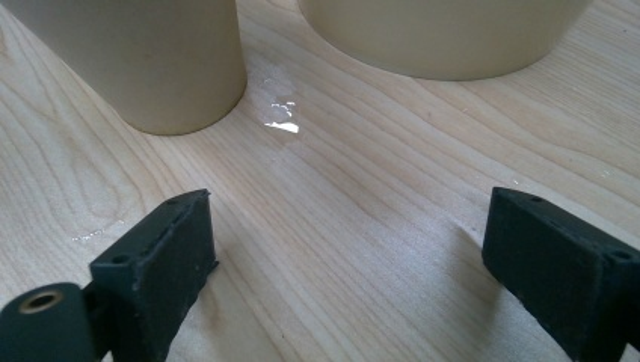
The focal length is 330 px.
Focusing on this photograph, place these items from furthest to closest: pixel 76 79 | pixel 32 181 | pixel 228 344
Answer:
pixel 76 79 > pixel 32 181 > pixel 228 344

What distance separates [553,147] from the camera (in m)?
0.121

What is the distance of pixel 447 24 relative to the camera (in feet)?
0.370

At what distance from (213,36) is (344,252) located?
7.7 cm

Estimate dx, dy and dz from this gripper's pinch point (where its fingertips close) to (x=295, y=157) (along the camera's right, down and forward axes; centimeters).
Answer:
(-1.7, -1.7, 0.6)

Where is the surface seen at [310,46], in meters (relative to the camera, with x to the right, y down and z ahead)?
(-0.004, -0.061, 0.145)

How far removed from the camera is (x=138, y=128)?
0.122 m

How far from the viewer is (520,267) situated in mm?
76

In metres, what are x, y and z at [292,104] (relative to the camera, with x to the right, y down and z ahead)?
(-0.010, -0.031, 0.130)

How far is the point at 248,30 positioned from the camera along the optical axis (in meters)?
0.150

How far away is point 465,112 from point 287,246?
3.40 inches

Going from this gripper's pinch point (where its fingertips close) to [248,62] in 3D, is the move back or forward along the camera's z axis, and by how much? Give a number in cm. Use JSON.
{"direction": "forward", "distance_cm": 2.8}

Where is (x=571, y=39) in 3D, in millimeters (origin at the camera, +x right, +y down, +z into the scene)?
(115, -65, 148)

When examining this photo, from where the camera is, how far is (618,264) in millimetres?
55

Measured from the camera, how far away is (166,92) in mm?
103

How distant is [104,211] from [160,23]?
0.064 meters

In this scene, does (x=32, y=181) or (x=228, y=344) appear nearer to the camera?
(x=228, y=344)

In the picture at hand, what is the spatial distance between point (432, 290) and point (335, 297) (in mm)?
29

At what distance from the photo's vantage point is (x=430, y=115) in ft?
0.418

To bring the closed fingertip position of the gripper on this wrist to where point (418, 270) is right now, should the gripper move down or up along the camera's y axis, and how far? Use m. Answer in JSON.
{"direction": "down", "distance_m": 0.019}

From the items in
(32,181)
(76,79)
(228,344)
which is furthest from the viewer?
(76,79)

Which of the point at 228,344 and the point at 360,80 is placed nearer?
the point at 228,344

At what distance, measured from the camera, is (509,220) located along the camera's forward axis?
0.258 feet

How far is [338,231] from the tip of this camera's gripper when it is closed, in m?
0.011

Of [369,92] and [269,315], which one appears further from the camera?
[369,92]
